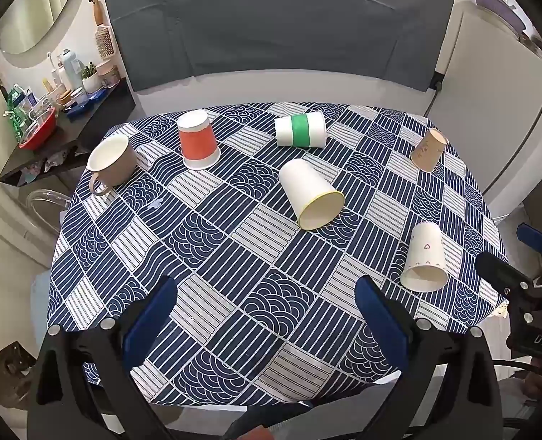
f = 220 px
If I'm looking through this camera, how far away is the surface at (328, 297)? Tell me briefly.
The surface at (328, 297) has a depth from the camera of 0.28 meters.
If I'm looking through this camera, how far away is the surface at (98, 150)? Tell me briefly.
The surface at (98, 150) has a depth from the camera of 0.33 meters.
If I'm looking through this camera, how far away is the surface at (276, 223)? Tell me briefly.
The surface at (276, 223) has a depth from the camera of 0.33 meters.
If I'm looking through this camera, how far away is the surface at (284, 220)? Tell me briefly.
The surface at (284, 220) has a depth from the camera of 0.34 meters.
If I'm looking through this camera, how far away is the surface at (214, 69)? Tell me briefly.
The surface at (214, 69) has a depth from the camera of 0.59 meters.
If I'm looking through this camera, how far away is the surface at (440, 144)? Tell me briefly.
The surface at (440, 144) has a depth from the camera of 0.34 meters.
